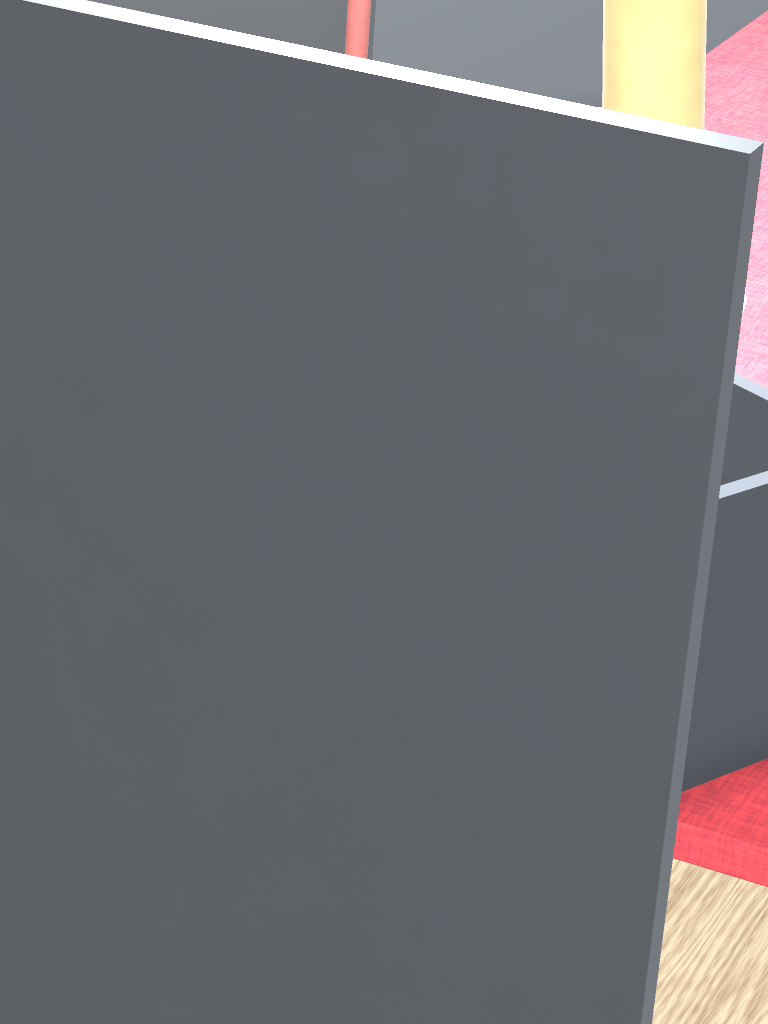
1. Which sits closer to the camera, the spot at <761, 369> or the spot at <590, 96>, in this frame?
spot at <761, 369>
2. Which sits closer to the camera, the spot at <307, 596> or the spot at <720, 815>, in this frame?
spot at <307, 596>
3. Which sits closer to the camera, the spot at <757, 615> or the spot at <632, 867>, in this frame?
spot at <632, 867>
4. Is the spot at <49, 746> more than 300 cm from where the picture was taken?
No
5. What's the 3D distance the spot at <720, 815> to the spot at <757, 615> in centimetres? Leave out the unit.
14
